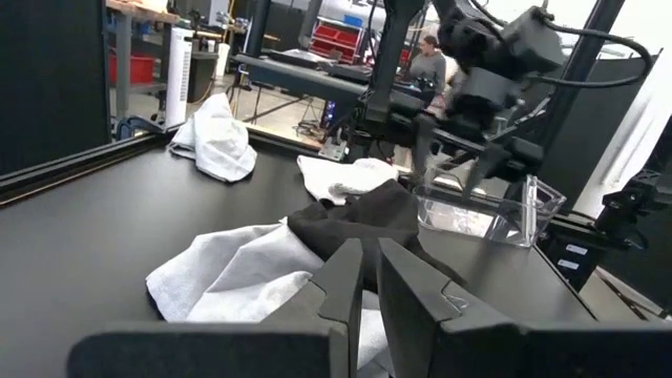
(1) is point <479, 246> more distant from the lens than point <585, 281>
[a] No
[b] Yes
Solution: a
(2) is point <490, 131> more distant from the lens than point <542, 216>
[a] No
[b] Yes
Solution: a
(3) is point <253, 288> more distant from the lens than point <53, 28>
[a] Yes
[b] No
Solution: b
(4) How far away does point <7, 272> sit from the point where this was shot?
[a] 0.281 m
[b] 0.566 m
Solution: a
